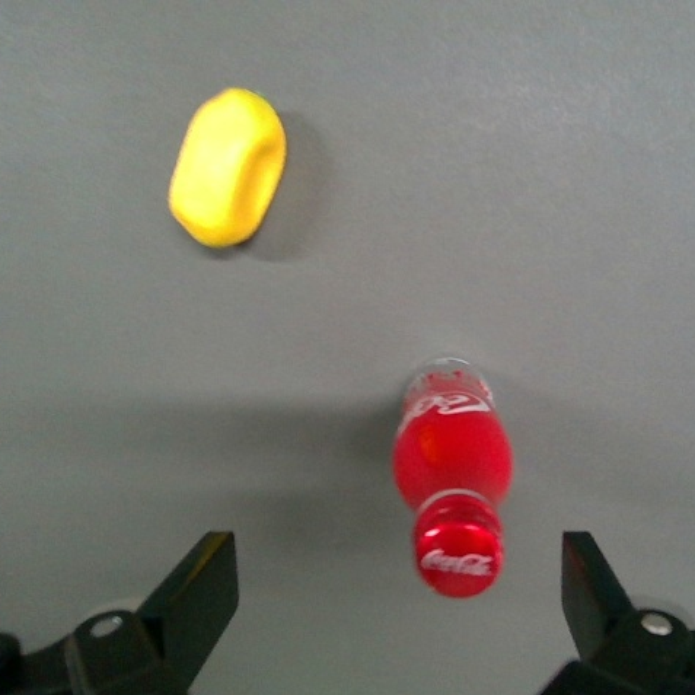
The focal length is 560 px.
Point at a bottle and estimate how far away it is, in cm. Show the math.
Location: (452, 458)
Edge pixels: (395, 477), (510, 477)
Size in pixels = 510 - 395 = 115 px
Actual size ≈ 4.5 cm
Distance = focal length * actual size / size in pixels = 560 * 4.5 / 115 = 21.9 cm
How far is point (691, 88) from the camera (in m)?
0.32
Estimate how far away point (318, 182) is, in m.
0.32
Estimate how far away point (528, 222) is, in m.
0.33
